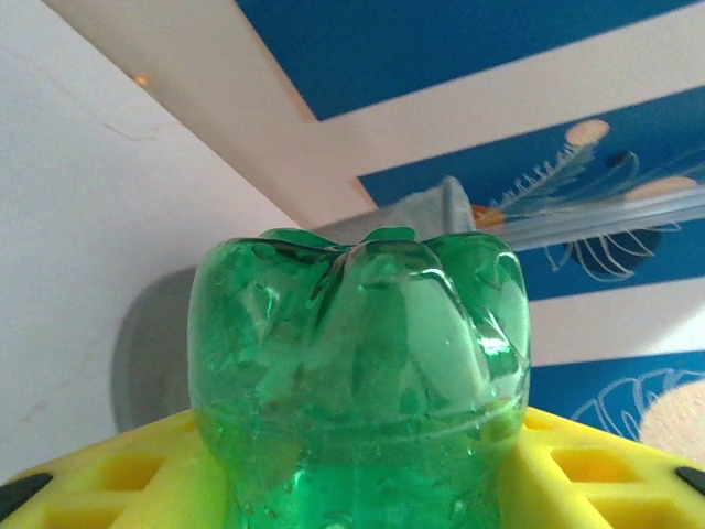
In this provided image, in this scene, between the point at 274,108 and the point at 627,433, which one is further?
the point at 627,433

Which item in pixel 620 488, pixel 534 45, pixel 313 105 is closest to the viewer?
pixel 620 488

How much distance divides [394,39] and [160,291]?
0.33 metres

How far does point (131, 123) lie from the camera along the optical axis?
15.94 inches

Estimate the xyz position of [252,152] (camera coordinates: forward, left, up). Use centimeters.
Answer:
(56.6, 13.1, 14.5)

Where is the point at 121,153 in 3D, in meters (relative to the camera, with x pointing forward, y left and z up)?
(0.387, 0.209, 0.099)

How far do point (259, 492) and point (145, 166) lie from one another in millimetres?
408

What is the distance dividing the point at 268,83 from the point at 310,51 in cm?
6.2

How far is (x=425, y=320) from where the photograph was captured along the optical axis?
0.239 feet

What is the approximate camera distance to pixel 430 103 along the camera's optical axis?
0.50 m

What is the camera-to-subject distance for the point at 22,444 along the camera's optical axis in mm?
269

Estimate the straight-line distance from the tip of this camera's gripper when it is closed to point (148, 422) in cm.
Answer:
32.9

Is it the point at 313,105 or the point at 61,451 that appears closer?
the point at 61,451

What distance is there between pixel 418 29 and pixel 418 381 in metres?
0.42

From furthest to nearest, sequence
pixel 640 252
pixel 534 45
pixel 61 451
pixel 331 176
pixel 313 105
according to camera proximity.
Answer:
pixel 640 252
pixel 331 176
pixel 313 105
pixel 534 45
pixel 61 451

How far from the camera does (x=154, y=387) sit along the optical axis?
37.1cm

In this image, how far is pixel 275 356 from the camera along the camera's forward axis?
0.245 ft

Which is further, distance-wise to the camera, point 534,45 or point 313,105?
point 313,105

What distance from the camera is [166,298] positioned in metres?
0.41

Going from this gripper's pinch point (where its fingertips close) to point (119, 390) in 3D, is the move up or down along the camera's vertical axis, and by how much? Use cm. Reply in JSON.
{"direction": "down", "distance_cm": 6.5}

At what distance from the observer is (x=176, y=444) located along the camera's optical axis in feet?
0.24

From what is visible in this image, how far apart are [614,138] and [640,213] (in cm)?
21.3

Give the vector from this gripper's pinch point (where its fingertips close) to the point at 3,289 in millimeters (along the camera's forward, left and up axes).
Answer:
(182, 226, 19)

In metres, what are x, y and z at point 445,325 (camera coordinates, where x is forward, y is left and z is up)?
(0.074, -0.016, -0.011)

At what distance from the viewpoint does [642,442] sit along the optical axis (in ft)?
2.06

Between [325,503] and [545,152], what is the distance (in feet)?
2.02

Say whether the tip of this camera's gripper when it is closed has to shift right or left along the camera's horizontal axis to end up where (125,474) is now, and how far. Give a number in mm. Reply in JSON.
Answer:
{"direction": "left", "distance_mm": 40}
